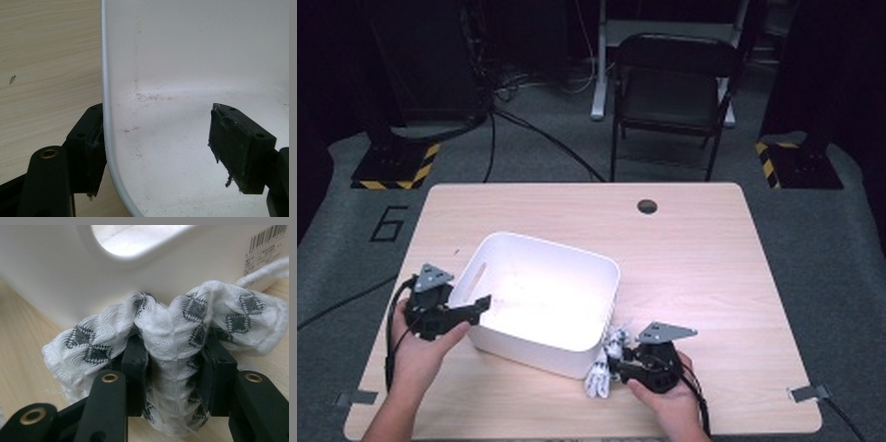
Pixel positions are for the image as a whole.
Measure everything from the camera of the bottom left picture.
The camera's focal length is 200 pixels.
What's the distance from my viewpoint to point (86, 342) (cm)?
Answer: 8.8cm.
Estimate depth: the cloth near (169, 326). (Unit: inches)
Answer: 3.1in.
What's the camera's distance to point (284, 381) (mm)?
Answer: 112mm.
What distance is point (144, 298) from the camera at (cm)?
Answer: 8.8cm.
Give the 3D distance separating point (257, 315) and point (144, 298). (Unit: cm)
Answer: 5.0cm.
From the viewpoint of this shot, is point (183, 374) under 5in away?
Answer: Yes.
